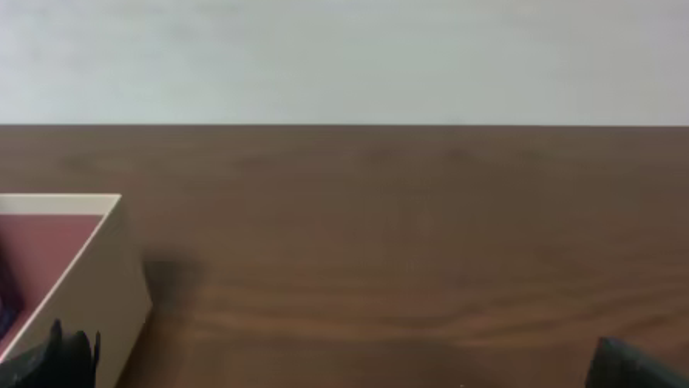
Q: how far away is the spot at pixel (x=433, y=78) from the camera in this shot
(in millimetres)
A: About 569 millimetres
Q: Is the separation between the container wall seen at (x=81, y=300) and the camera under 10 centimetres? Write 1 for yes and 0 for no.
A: 0
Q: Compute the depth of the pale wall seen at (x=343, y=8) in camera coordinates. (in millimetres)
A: About 536 millimetres
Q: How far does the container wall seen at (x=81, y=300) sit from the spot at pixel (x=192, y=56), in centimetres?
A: About 38.9 centimetres
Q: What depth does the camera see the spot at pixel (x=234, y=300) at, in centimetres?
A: About 35.3 centimetres
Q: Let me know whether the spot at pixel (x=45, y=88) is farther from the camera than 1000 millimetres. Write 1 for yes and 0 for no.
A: 0
